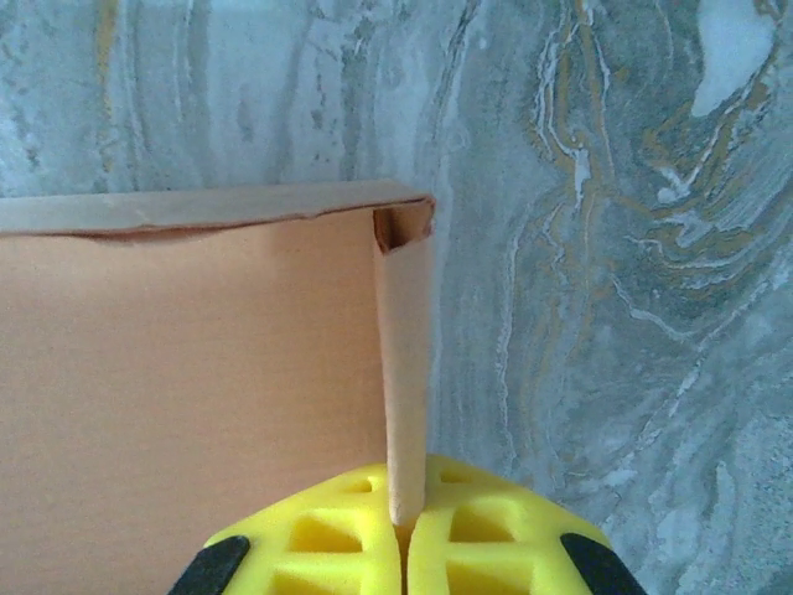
How far above or below the gripper's pointing line is the paper box at (186, 372) in the wrist camera image (cm)?
1.8 centimetres up

How big is the sideways gap from the hand to the paper box at (186, 372), and which way (cm)?
4.3 centimetres to the left

